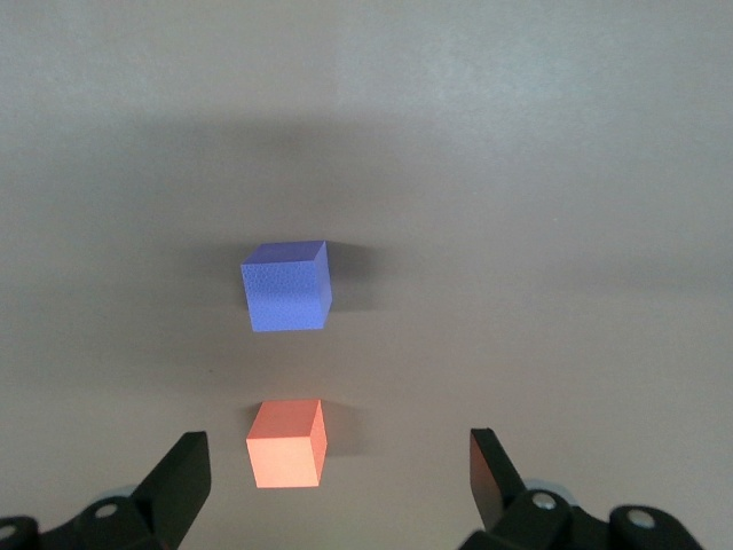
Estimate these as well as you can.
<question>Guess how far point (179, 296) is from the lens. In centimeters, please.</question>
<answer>Approximately 42.9 cm.</answer>
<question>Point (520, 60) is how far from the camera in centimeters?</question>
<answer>Estimated at 34.1 cm.</answer>
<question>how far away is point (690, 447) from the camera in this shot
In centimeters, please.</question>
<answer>Point (690, 447) sits about 45.9 cm away.</answer>
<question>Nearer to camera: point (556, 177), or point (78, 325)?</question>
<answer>Point (556, 177) is nearer the lens.</answer>
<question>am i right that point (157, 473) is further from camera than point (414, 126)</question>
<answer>no</answer>
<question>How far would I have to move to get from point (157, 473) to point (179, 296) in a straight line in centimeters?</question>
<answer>That's roughly 33.4 cm.</answer>
